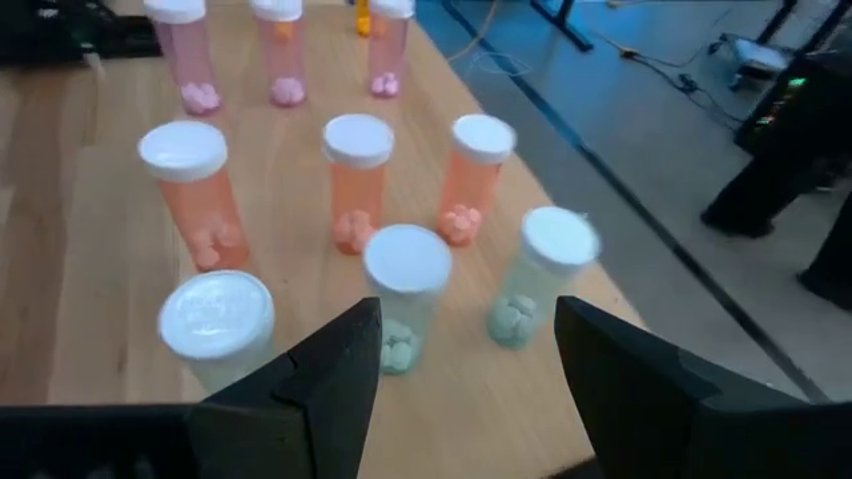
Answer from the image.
> If I put my fingers on the left side of the cap at pixel (483, 135), from the camera's view, are they between the cap at pixel (483, 135) and the orange bottle at pixel (181, 147)? Return JSON.
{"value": "yes"}
> Which half of the photo, left or right, would you crop off to get rid of the orange bottle at pixel (181, 147)? Return JSON.
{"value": "left"}
